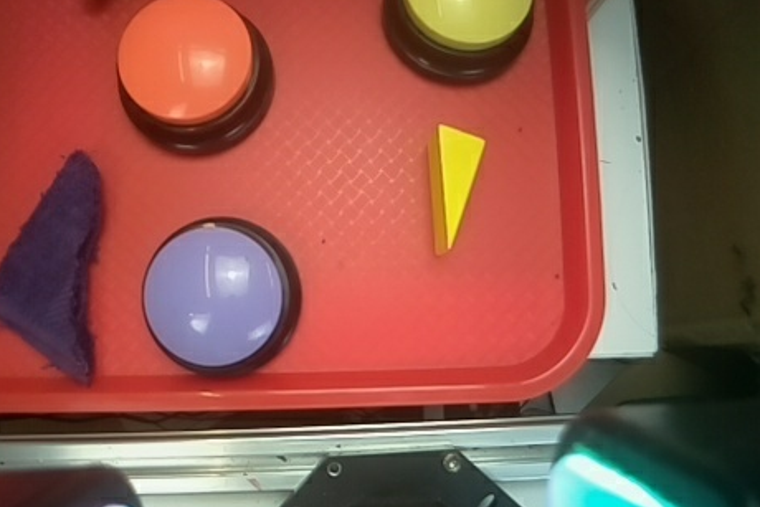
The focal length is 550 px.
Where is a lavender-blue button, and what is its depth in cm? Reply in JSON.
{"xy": [220, 296], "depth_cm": 27.6}
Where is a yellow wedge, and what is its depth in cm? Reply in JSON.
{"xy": [453, 187], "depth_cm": 28.0}
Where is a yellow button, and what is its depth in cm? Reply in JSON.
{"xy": [465, 0], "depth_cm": 28.6}
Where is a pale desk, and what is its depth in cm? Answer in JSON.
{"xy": [623, 184], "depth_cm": 31.7}
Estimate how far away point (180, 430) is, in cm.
30.1
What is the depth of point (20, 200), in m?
0.303
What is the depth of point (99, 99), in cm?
30.7
